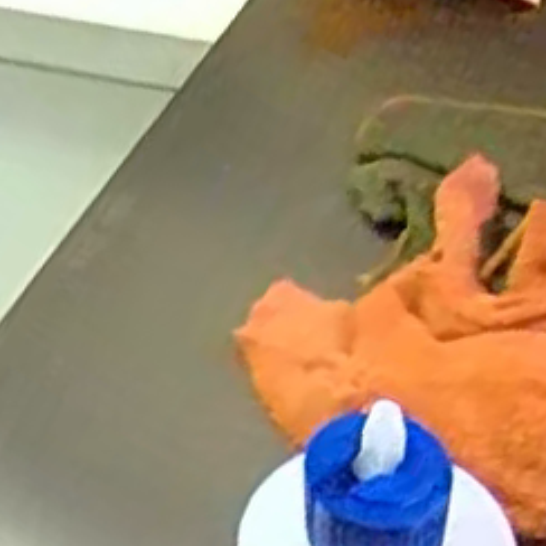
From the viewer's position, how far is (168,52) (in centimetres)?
86.0

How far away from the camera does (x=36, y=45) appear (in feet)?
2.965

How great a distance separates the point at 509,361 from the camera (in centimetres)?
55.5

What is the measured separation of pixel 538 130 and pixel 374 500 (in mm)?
493

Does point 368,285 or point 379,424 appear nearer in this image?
point 379,424

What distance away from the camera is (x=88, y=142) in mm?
938

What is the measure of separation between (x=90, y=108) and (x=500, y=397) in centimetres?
45.5

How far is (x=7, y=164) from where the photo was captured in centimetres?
98.3

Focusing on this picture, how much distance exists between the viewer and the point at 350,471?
0.296m

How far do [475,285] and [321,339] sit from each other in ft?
0.248

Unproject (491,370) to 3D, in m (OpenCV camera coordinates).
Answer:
(0.087, 0.038, 0.554)

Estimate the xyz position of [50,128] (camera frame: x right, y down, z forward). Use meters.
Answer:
(-0.160, -0.103, 0.939)

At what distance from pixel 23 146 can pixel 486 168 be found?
16.46 inches

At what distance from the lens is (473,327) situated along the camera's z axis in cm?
58.2

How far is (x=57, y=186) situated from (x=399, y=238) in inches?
14.92

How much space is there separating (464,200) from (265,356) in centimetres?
13.9

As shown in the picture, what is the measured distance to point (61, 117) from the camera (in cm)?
92.6

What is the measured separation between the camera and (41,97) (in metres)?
0.920

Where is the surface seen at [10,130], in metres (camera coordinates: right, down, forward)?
(-0.194, -0.104, 0.960)
